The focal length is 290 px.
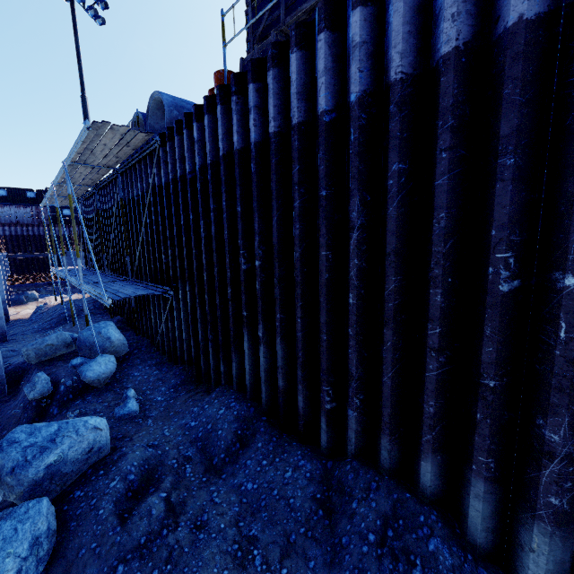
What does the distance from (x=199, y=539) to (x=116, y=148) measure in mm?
9172

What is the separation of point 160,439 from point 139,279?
254 inches

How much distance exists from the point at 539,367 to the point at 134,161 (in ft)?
34.1

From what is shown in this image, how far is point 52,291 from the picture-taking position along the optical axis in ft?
99.1

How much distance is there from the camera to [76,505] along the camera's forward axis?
4.31 meters

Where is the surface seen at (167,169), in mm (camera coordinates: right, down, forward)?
(-3168, -3097, 7594)

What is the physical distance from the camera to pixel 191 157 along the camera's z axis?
6512 millimetres

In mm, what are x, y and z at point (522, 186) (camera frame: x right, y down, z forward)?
(1974, -846, 2406)

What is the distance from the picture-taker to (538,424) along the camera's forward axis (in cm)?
252

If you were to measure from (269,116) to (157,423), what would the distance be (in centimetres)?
627

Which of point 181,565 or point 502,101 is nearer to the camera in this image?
point 502,101

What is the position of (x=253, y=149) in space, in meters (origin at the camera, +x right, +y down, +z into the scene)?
(-0.56, -2.30, 4.79)

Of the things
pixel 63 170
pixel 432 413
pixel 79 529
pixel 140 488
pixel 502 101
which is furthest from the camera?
pixel 63 170

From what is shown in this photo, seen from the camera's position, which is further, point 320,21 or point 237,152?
point 237,152

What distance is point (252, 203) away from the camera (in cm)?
522

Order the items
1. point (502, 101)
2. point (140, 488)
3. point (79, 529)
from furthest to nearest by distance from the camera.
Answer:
1. point (140, 488)
2. point (79, 529)
3. point (502, 101)

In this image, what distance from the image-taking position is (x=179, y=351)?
330 inches

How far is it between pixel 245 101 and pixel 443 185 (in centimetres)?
385

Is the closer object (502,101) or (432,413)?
(502,101)

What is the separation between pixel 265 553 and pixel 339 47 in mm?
6245

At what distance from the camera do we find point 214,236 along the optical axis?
239 inches

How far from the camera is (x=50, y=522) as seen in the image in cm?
396

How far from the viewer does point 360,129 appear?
11.0ft
